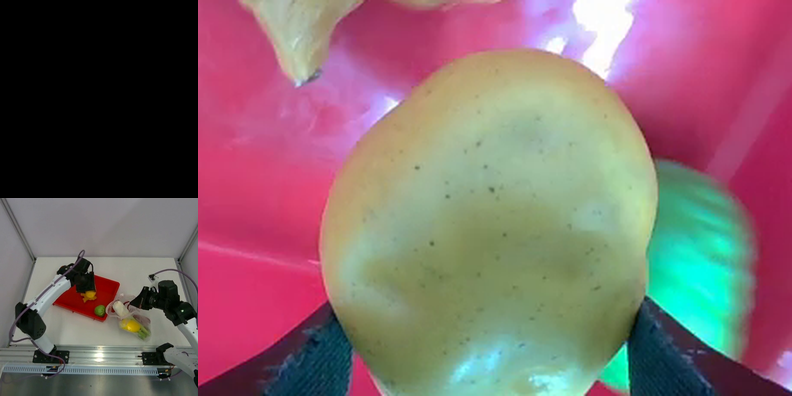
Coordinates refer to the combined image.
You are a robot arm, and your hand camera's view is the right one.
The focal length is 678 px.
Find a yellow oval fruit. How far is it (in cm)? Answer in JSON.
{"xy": [489, 262], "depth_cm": 11.5}
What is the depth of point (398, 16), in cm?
20.0
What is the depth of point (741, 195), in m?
0.253
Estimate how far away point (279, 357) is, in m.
0.106
